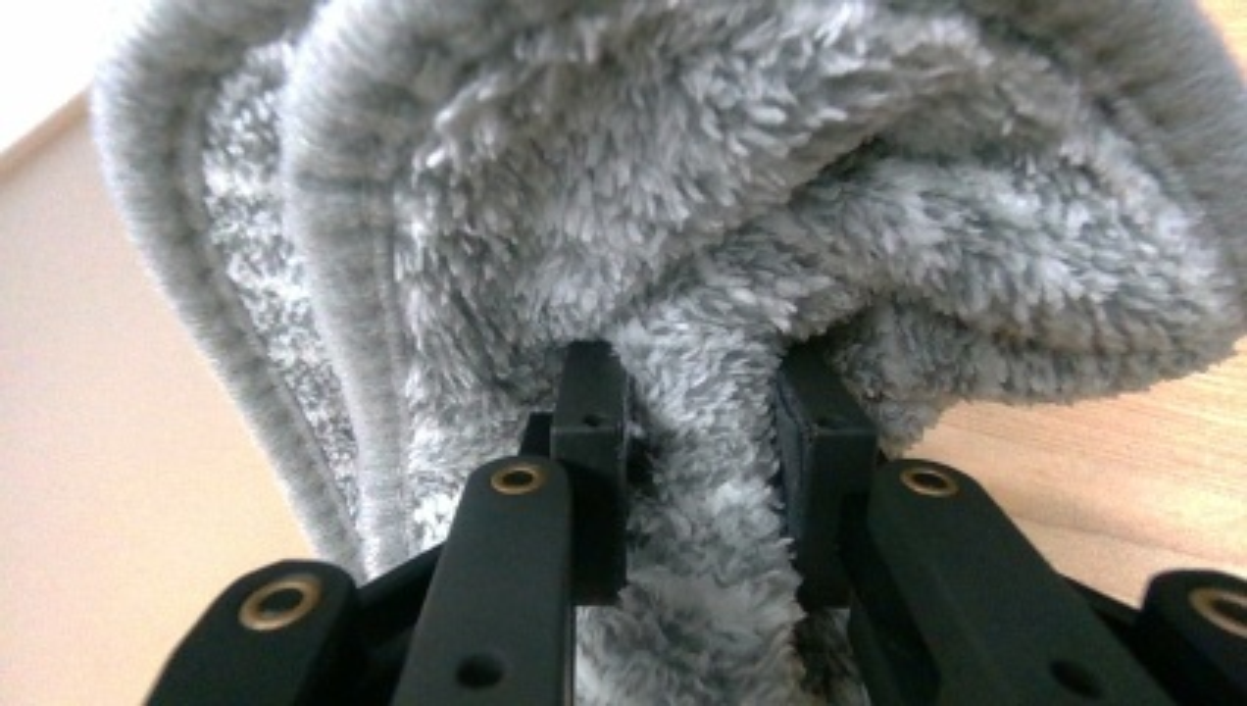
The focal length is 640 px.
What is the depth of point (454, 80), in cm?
7.4
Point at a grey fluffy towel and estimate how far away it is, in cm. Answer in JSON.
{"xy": [707, 189], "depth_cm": 7.7}
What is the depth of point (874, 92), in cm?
6.9
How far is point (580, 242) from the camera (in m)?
0.084
